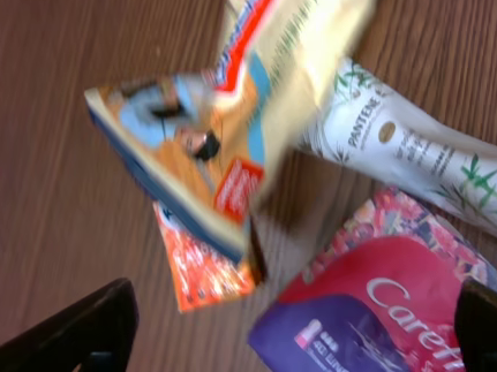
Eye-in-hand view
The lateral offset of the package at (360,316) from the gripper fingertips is 32 mm to the right.
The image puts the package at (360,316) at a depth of 182 mm.
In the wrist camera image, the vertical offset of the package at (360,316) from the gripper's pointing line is 72 mm down.
